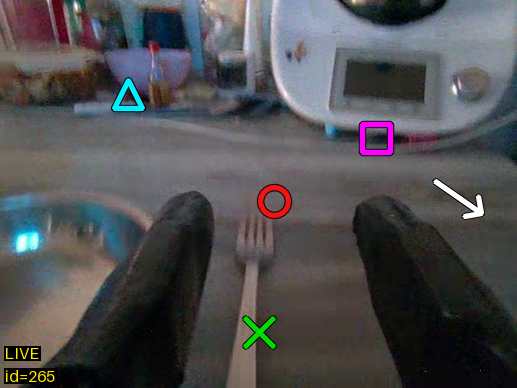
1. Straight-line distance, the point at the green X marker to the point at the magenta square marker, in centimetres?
29.0 centimetres
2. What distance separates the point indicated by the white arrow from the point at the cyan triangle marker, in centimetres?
46.4 centimetres
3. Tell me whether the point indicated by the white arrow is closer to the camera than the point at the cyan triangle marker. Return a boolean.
true
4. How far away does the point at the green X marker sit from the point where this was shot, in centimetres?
13.8 centimetres
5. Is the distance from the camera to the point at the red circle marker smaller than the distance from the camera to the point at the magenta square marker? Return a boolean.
true
